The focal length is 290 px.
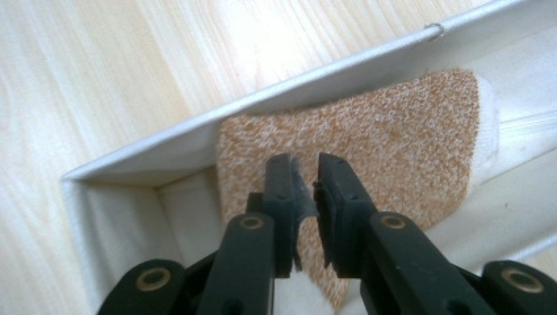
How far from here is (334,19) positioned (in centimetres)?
23.6

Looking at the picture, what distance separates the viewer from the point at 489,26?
0.166m

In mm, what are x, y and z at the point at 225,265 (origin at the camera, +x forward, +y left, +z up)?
(57, 10, -22)

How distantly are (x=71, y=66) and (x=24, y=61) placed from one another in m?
0.036

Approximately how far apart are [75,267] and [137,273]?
0.663ft

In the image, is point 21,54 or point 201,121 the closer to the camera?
point 201,121

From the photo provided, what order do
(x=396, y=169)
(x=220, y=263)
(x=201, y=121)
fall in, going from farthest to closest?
(x=396, y=169) → (x=201, y=121) → (x=220, y=263)

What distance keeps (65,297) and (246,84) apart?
0.686ft

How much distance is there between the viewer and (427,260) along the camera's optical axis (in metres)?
0.058

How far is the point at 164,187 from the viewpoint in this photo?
8.24 inches

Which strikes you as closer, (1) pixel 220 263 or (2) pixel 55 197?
(1) pixel 220 263

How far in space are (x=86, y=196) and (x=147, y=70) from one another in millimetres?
137

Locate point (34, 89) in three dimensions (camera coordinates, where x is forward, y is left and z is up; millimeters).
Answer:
(220, 189, 53)

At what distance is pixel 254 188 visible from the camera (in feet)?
0.477

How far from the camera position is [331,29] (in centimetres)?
23.5

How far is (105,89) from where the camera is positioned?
22.3 centimetres

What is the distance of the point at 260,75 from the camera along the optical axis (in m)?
0.229
